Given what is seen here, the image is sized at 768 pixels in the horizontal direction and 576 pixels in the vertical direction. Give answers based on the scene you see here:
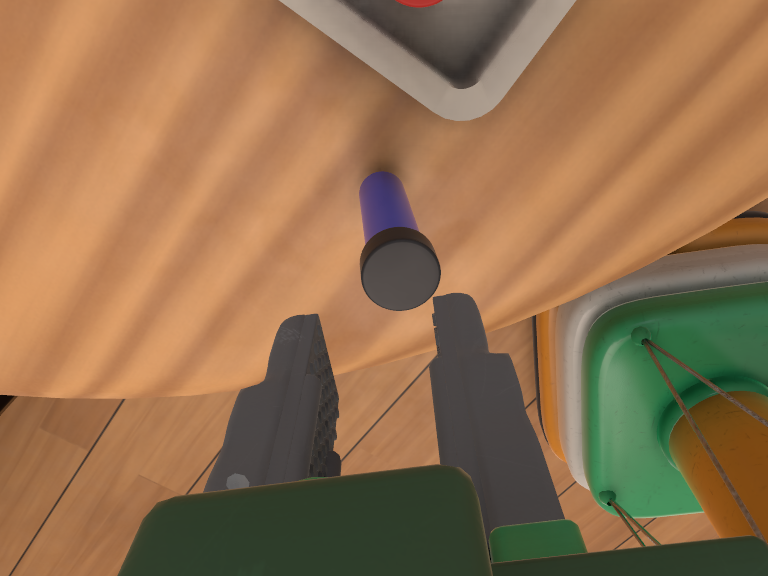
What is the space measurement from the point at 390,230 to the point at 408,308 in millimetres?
29

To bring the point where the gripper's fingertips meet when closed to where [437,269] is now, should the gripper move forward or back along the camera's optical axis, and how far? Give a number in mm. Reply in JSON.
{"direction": "forward", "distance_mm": 48}

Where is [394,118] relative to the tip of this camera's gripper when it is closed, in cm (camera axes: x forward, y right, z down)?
(12.6, 0.5, -9.7)

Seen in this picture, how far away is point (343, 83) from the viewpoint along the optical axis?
276 millimetres

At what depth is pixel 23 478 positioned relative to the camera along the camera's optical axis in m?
1.39

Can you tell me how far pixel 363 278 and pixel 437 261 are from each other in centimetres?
2.6

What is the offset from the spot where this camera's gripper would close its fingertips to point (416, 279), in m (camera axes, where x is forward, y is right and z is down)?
(0.049, 0.011, -0.019)

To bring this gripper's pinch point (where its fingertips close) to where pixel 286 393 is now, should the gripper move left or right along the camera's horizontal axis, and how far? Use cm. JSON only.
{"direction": "left", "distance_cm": 2.0}

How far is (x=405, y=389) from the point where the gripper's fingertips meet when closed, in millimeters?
1132

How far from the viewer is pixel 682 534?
1467 millimetres

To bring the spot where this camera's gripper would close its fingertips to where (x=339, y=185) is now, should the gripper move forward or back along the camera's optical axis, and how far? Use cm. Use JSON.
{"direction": "forward", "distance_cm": 14.1}

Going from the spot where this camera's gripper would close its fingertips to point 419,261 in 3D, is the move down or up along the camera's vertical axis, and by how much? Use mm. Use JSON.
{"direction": "up", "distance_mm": 25}

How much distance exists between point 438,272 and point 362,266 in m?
0.03

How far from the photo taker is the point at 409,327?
1.102 feet

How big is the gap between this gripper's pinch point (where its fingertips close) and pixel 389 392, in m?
1.14

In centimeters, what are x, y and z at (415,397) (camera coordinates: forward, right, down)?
(128.0, 6.8, 23.6)

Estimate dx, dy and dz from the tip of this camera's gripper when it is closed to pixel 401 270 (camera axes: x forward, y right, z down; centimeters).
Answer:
(4.7, 0.6, -2.2)

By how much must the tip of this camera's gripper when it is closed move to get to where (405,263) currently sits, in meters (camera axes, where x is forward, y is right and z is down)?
(0.046, 0.007, -0.025)

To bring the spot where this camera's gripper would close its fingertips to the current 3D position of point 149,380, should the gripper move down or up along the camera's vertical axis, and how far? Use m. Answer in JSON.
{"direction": "down", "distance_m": 0.039}

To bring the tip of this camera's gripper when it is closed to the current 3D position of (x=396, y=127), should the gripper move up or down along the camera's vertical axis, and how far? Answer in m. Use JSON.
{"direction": "up", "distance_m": 0.093}
